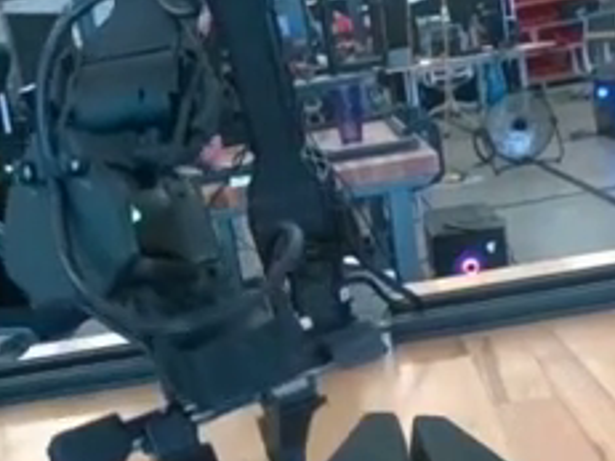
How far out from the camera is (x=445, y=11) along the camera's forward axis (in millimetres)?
4618

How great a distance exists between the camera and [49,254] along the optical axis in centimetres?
41.9

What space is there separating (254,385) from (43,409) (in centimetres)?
44.8

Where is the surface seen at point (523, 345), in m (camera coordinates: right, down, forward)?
(0.186, 0.099, 0.739)

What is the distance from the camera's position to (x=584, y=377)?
0.647 meters

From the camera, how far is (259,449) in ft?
1.965

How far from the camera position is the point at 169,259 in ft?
1.361

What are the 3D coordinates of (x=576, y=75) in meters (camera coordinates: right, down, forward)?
(1.443, -0.817, 4.713)

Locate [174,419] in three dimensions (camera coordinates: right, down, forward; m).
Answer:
(-0.067, 0.096, 0.431)

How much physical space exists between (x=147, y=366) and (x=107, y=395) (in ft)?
0.168

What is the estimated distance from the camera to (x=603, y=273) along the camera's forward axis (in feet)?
2.739

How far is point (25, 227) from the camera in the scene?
42.6 centimetres

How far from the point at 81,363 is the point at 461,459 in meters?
0.793

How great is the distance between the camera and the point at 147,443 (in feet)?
1.417

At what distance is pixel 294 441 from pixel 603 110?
4623mm

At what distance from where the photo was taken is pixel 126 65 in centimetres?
42.7
